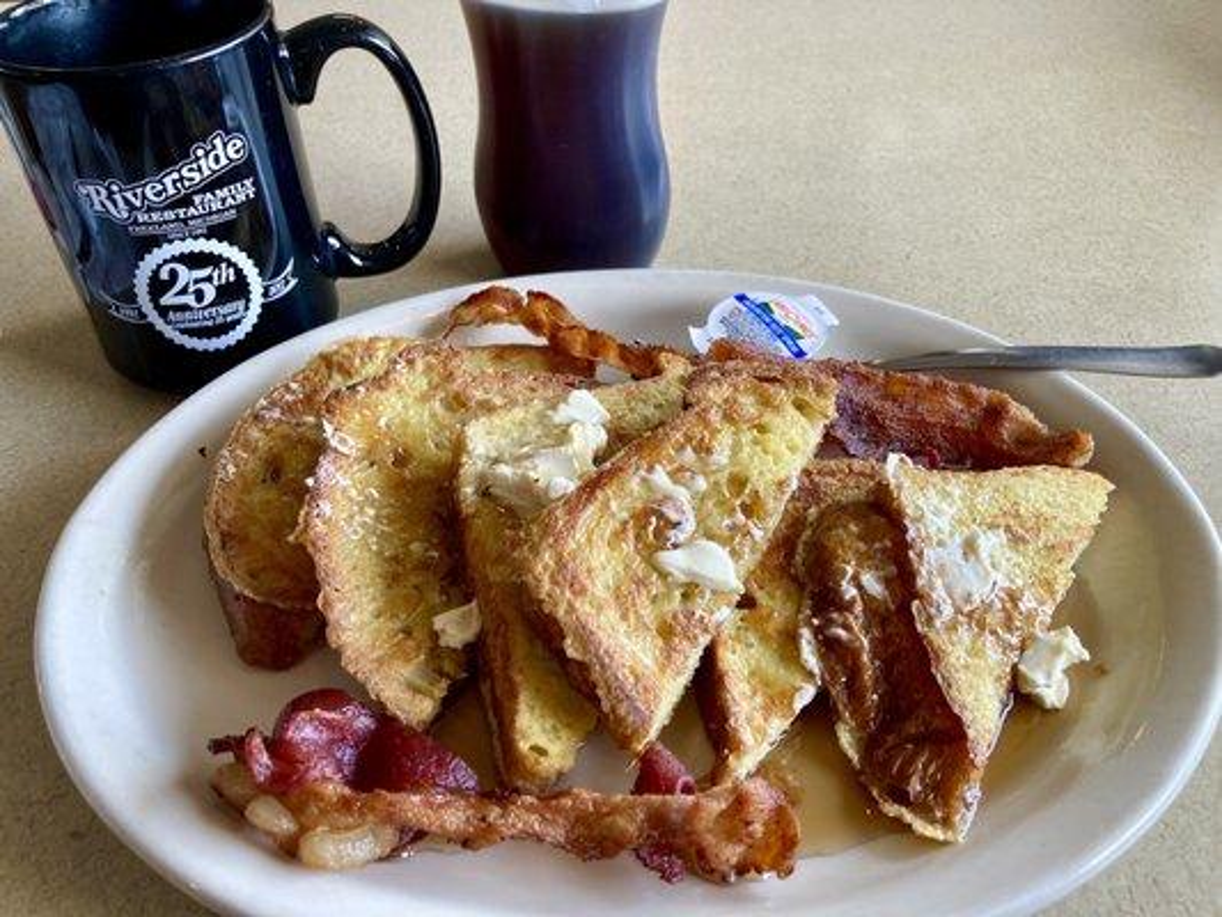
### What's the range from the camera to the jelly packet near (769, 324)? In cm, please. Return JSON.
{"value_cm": 45.6}

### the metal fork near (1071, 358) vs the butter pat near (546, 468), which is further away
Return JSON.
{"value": "metal fork"}

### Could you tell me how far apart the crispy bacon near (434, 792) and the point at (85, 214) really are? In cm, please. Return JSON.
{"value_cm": 17.5}

